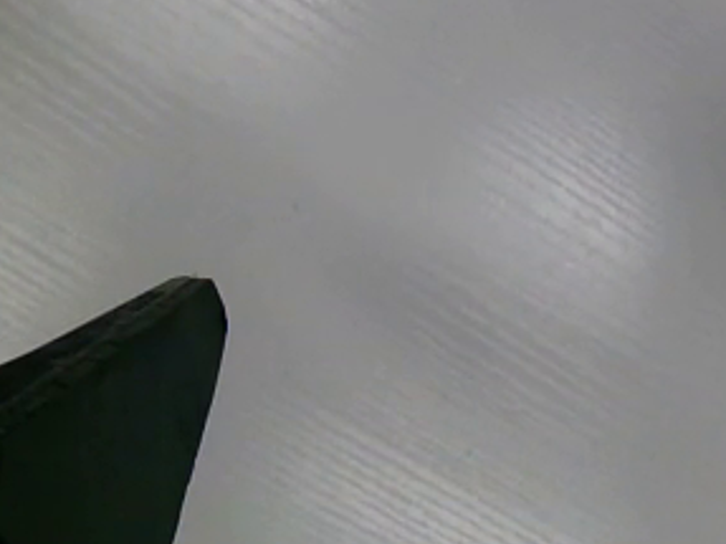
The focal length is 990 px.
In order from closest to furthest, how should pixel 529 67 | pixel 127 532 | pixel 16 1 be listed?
pixel 127 532
pixel 16 1
pixel 529 67

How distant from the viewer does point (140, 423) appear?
0.422 ft

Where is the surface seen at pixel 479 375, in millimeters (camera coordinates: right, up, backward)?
(36, -32, -307)

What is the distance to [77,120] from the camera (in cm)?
27.6

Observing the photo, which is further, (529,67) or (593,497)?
(593,497)

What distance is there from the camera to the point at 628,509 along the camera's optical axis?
32.4 cm

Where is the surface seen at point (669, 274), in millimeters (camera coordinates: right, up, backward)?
(99, -1, -310)

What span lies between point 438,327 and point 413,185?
44 mm

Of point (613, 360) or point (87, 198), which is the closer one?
point (87, 198)

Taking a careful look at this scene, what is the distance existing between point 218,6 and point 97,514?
18.7 cm

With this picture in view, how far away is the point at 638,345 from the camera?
0.31m

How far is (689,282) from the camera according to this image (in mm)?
312

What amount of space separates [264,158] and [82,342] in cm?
16.7

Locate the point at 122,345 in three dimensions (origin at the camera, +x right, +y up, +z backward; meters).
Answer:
(-0.028, -0.008, -0.123)

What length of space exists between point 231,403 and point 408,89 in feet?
0.34

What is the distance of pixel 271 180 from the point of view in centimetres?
28.6

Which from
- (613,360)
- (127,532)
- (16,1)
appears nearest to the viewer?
(127,532)

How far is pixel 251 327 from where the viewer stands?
294mm

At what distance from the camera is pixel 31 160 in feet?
0.91

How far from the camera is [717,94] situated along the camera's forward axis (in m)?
0.30

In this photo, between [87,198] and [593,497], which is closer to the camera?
[87,198]

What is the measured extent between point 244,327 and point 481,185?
0.263 feet

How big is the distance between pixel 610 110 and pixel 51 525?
0.754 ft
